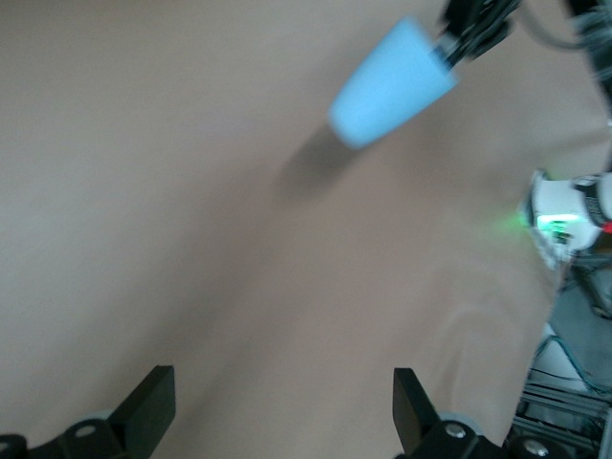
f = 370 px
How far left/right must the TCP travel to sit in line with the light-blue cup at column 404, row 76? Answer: 11.2 cm right
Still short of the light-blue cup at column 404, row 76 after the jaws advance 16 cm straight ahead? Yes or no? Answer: yes
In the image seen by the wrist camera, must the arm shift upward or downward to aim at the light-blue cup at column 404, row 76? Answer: up
